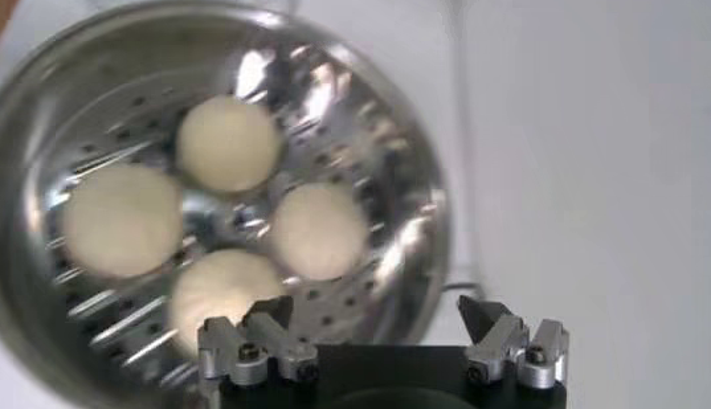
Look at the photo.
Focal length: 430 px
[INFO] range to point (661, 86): 15.4 in
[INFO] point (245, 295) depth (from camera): 11.1 in
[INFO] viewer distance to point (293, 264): 12.9 in
